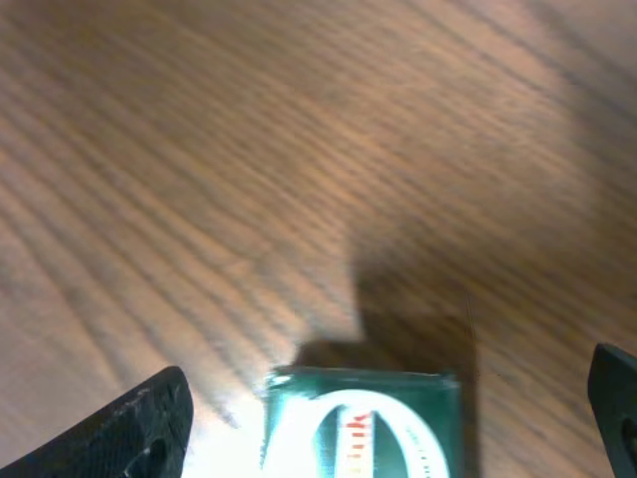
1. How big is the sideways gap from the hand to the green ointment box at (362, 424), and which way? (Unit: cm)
left 0.4 cm
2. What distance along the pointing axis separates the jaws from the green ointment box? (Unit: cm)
2.1 cm
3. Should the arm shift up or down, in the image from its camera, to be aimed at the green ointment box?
down
